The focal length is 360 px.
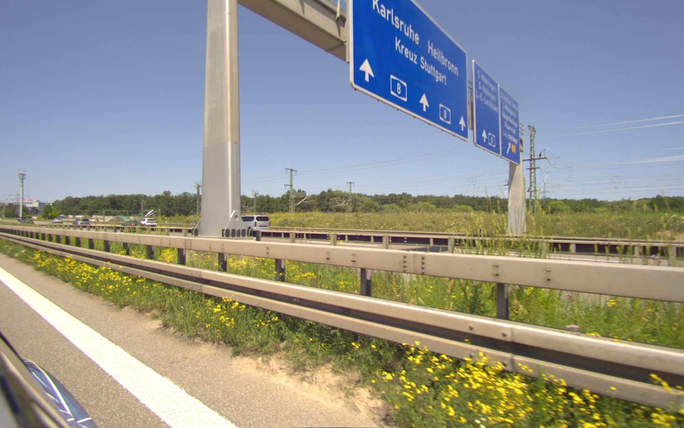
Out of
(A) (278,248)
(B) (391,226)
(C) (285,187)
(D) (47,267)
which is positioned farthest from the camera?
(C) (285,187)

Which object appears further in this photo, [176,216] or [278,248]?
[176,216]

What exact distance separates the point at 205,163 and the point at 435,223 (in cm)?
2929

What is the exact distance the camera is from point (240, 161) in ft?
25.9

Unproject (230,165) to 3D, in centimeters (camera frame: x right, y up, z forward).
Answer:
(-227, 97, 756)

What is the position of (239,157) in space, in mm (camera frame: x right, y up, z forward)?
(-2146, 1193, 7856)

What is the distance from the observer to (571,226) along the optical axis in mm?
27590

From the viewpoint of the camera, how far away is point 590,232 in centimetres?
2633

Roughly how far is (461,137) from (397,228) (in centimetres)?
1994

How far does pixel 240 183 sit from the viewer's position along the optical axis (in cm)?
779

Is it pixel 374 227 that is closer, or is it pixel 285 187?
pixel 374 227

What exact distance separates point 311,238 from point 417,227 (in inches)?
1103

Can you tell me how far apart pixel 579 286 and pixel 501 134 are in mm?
21458

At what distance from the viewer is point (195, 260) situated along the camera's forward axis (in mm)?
10600

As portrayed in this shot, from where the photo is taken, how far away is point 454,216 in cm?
3433

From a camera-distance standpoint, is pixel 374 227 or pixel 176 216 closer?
pixel 374 227

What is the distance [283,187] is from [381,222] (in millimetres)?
36257

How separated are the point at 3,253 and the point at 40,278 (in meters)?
9.12

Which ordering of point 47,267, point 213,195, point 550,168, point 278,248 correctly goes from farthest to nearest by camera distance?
1. point 550,168
2. point 47,267
3. point 278,248
4. point 213,195

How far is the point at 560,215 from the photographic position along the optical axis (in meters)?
29.1

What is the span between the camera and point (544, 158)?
41359 mm

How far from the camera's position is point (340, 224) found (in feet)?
135

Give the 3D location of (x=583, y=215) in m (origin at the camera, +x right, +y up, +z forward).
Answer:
(19.89, -0.22, 28.63)
